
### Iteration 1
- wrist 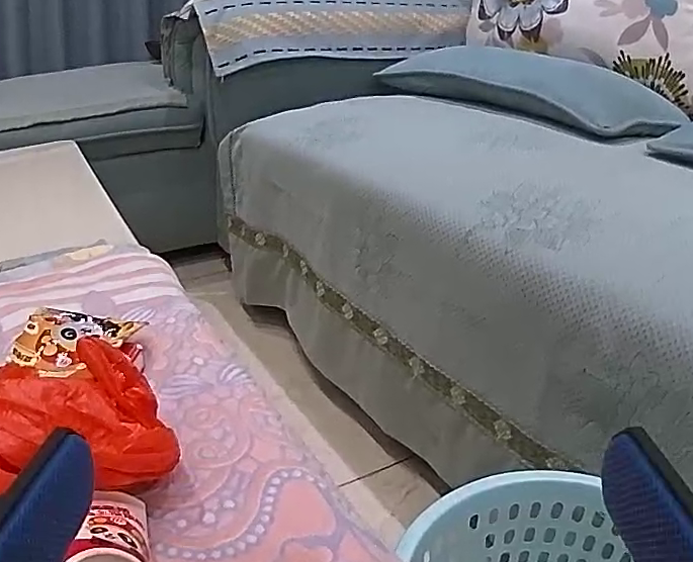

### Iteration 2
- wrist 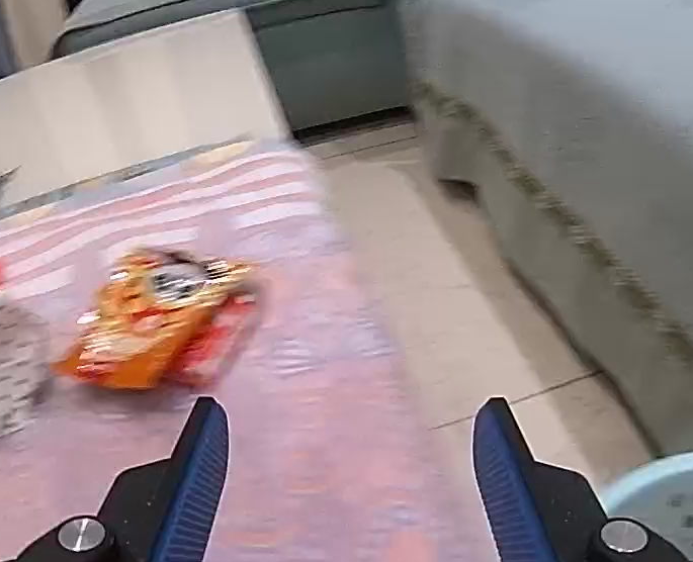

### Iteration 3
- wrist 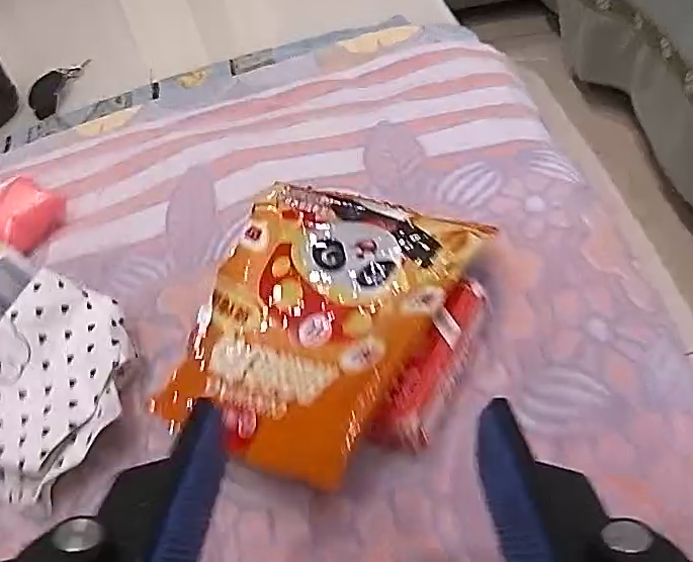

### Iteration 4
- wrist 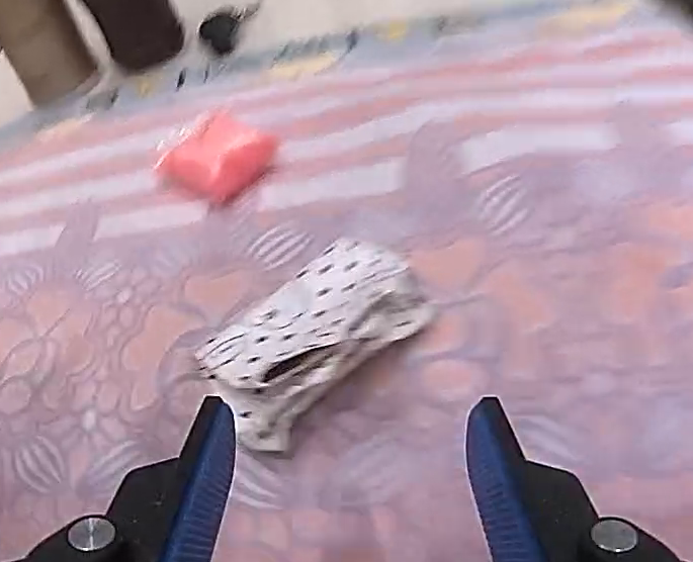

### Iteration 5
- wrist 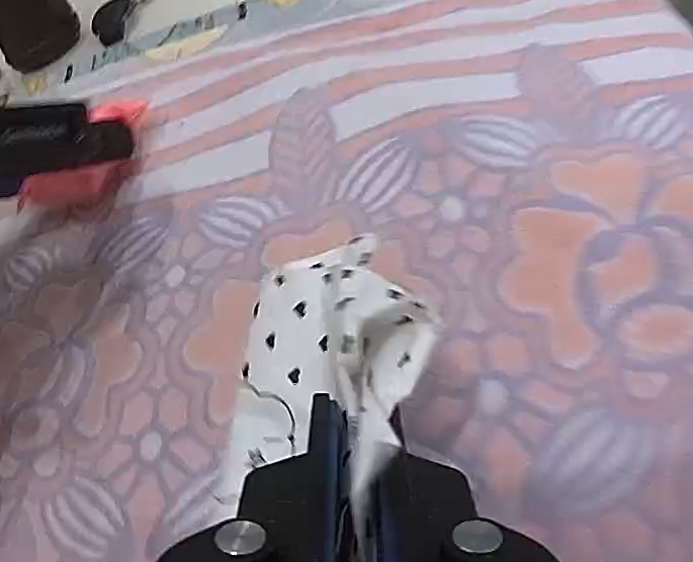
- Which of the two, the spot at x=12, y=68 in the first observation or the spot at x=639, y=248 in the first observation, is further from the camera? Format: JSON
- {"value": "spot at x=12, y=68 in the first observation"}
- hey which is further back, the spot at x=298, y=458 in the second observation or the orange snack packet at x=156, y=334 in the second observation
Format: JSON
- {"value": "orange snack packet at x=156, y=334 in the second observation"}
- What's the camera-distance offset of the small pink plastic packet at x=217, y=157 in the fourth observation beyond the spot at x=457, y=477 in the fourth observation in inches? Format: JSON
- {"value_in": 4.5}
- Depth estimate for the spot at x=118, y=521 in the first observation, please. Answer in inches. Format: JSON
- {"value_in": 9.7}
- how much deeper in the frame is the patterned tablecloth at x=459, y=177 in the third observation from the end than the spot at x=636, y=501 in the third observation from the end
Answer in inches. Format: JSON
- {"value_in": 4.2}
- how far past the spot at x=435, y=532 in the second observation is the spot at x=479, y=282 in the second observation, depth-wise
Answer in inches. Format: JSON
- {"value_in": 28.4}
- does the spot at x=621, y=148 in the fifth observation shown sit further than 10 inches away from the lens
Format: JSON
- {"value": false}
